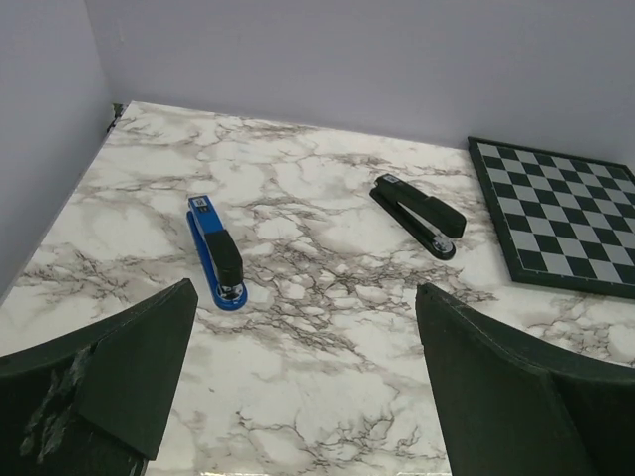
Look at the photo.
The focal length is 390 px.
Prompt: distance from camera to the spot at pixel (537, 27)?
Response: ~56.2 cm.

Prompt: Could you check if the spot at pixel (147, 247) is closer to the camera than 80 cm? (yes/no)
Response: Yes.

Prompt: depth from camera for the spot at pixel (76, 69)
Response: ~53.8 cm.

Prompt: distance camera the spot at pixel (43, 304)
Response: ~39.3 cm.

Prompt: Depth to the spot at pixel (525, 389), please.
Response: ~6.9 cm.

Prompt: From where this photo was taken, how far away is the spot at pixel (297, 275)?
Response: ~46.5 cm.

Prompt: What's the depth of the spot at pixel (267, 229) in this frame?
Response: ~50.8 cm.

